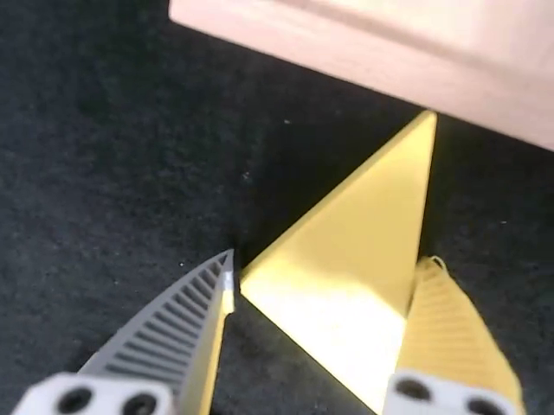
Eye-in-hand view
Input: closer one? the yellow triangle at pixel column 363, row 251 / the tray at pixel column 389, row 44
Output: tray
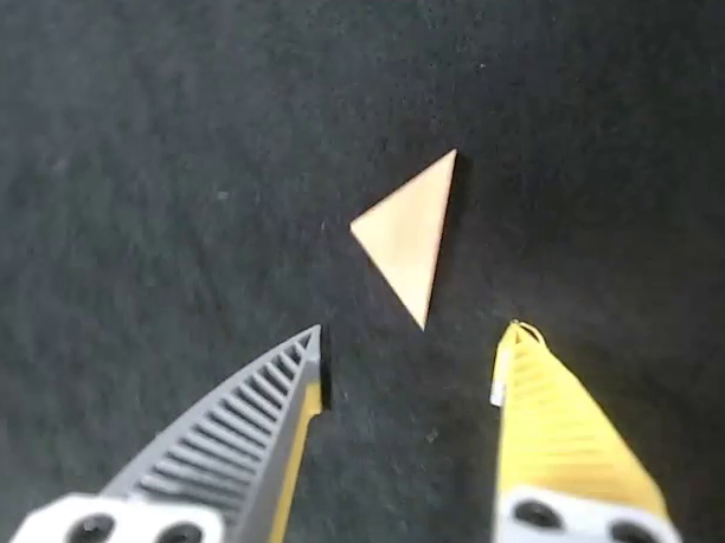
Input: closer one? the small tan triangle at pixel column 409, row 234 / the point at column 177, row 479
Output: point at column 177, row 479
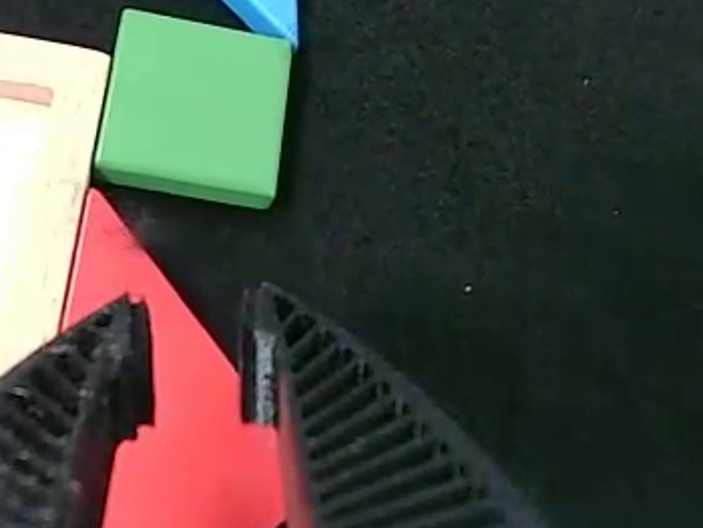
Input: closer one? the point at column 637, row 512 / the red triangle at pixel column 175, row 494
Output: red triangle at pixel column 175, row 494
